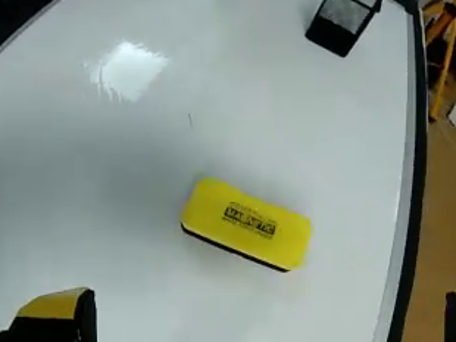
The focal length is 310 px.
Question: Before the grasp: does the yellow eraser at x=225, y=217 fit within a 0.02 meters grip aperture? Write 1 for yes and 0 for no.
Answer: 0

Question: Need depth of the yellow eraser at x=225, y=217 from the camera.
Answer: 25.9 centimeters

